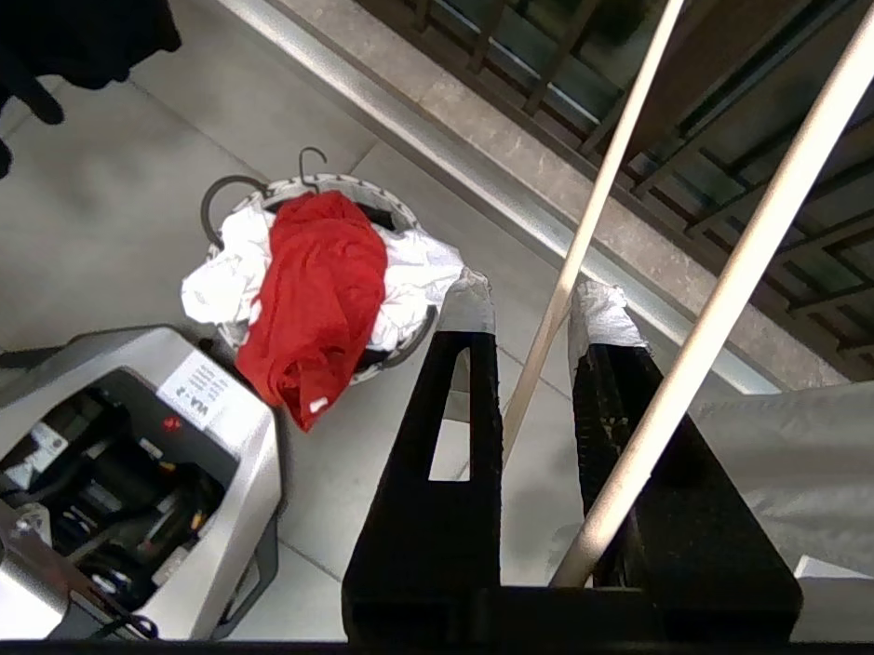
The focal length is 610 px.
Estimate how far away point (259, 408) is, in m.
1.107
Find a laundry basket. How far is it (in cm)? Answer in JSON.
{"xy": [380, 205], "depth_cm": 111.5}
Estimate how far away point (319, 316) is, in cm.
100.1
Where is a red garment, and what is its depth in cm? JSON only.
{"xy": [322, 293], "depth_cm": 100.0}
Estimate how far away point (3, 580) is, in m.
0.385
